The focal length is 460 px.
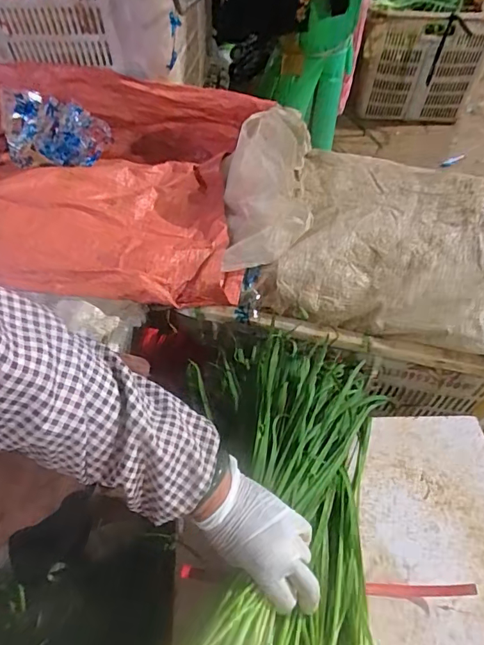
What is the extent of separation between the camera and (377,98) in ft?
6.566

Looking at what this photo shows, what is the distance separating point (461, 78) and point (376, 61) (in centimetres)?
34.4

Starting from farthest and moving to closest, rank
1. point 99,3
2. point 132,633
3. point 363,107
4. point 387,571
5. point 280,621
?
1. point 363,107
2. point 99,3
3. point 132,633
4. point 387,571
5. point 280,621

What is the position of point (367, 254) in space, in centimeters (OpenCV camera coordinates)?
(18.2, -9.9, 69.0)

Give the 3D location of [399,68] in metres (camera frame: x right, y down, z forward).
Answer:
(0.620, -1.005, 1.912)

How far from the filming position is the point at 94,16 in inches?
27.60

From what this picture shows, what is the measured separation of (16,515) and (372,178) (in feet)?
2.408

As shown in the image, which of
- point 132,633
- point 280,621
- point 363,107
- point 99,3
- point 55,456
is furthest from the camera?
point 363,107

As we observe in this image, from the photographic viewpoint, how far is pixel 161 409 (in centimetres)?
42.9

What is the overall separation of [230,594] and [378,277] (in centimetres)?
45.6

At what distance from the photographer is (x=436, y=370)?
2.327 feet

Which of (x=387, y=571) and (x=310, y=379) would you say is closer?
(x=387, y=571)

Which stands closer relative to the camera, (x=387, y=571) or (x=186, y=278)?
(x=387, y=571)

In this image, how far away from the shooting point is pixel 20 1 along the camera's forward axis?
69.8 centimetres

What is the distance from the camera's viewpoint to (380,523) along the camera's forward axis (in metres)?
0.551

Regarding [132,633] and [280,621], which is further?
[132,633]

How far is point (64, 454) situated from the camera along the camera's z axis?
0.376 metres

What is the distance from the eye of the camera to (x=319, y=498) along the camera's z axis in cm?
51.8

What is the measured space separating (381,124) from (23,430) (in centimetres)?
212.0

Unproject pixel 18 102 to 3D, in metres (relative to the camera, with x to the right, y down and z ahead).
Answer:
(-0.328, -0.322, 0.682)

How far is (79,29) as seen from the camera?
71.9 centimetres

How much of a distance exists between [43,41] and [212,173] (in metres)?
0.329

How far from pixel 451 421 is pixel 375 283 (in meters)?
0.219
